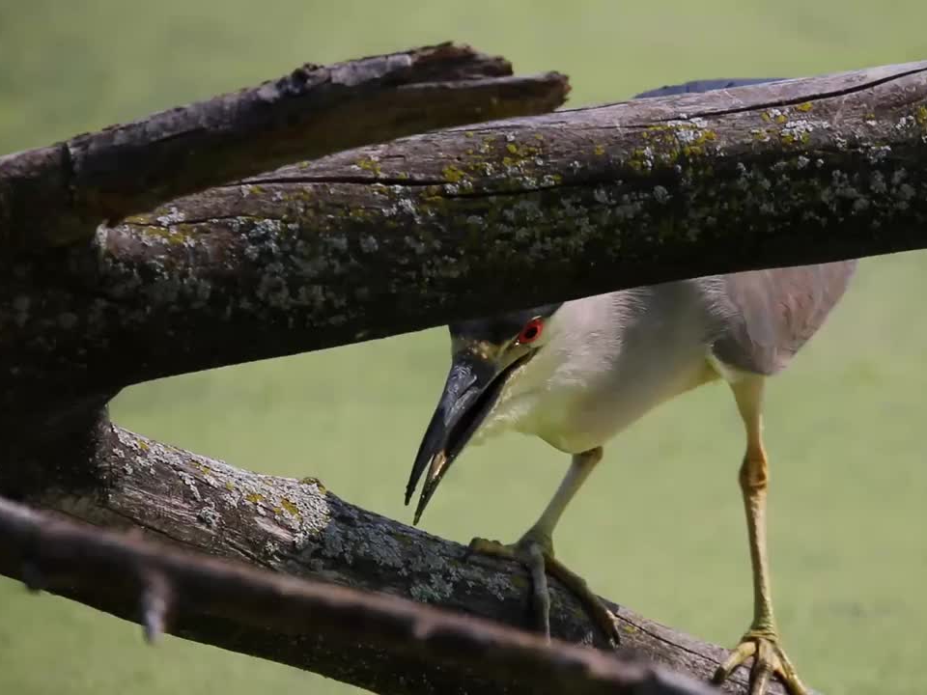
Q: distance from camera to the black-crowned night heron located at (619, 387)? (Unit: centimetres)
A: Somewhere near 92.2 centimetres.
